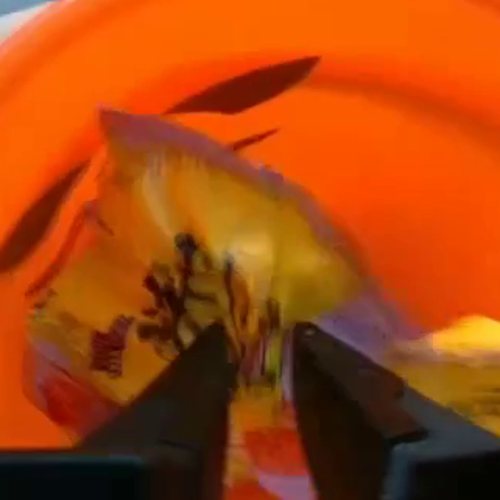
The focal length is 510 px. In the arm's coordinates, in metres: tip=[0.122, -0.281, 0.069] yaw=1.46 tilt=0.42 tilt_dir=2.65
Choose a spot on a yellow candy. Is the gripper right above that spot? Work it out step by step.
Yellow candy: at (211, 273)
Where the gripper would land: (267, 343)
Offset right in the image ≈ -0.013 m
Offset up in the image ≈ 0.015 m
Image right, in the arm's axes = (cos(yaw), sin(yaw)) = (cos(1.46), sin(1.46)) = (0.111, 0.994)
Image up, in the arm's axes = (-sin(yaw), cos(yaw)) = (-0.994, 0.111)
Move = offset right · image right + offset up · image up = -0.013 · (0.111, 0.994) + 0.015 · (-0.994, 0.111) = (-0.016, -0.011) m
New position = tip + move = (0.122, -0.281) + (-0.016, -0.011) = (0.106, -0.292) m
Distance to move = √((-0.016)² + (-0.011)²) = 0.019 m
Lined up (within 0.02 m)? 0.019 < 0.02, so yes
